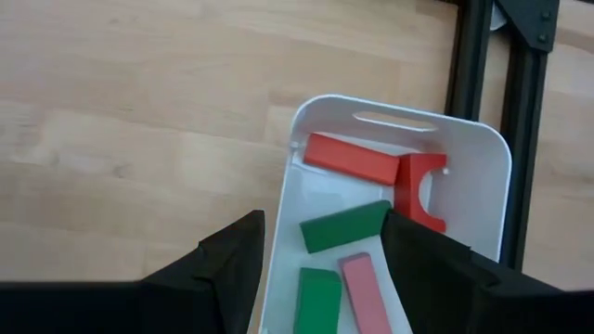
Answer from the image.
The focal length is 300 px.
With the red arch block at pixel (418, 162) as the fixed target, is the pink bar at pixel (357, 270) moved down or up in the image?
Up
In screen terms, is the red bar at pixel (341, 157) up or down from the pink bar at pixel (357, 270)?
Up
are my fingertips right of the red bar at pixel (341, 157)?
No
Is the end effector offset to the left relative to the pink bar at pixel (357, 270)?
Yes
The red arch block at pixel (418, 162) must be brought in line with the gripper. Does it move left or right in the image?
Left
